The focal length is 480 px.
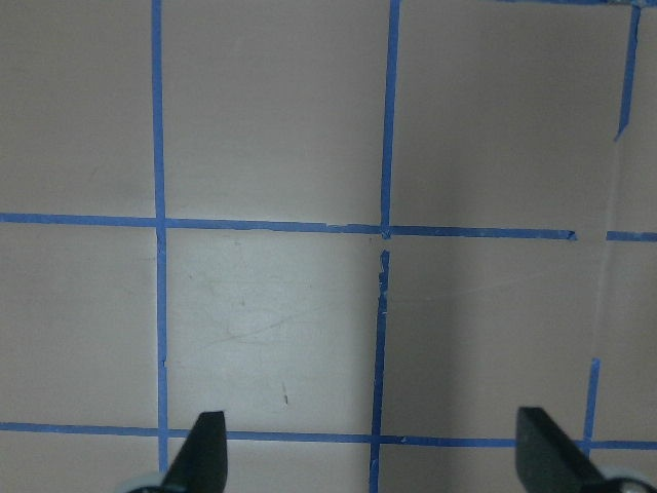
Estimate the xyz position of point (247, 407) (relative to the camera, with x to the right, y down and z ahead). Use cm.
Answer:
(-9.3, 17.8, 53.4)

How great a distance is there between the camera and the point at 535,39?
1.571 feet

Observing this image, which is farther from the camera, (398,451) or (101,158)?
(398,451)

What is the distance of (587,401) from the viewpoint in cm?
53.3

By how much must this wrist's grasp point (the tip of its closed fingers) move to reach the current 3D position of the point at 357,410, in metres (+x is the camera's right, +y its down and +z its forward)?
(0.017, 0.124, 0.375)

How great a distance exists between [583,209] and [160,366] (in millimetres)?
488

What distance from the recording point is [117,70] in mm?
484

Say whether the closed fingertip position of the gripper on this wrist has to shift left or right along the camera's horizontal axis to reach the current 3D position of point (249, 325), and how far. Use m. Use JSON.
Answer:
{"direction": "left", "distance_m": 0.101}

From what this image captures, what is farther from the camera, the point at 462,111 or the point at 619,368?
the point at 619,368

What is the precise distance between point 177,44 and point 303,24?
12.9 cm

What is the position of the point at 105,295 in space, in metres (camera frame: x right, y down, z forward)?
(-0.245, 0.051, 0.516)

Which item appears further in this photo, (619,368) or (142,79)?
(619,368)

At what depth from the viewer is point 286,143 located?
0.49m

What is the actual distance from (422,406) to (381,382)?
54 mm

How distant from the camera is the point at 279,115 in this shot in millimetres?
490

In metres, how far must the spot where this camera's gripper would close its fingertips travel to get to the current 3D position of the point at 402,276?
0.36

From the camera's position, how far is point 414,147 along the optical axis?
495 millimetres

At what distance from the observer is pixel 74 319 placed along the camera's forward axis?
52.0cm

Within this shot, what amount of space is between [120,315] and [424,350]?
1.099ft

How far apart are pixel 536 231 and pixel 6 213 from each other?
56.3 centimetres

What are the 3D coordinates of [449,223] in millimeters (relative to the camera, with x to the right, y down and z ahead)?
(125, -27, 505)

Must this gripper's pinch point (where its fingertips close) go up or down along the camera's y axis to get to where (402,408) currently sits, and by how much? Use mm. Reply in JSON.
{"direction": "down", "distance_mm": 122}

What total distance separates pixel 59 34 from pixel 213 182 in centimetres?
21.2

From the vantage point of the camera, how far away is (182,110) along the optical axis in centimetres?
49.0

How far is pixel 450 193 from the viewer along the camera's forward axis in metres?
0.50
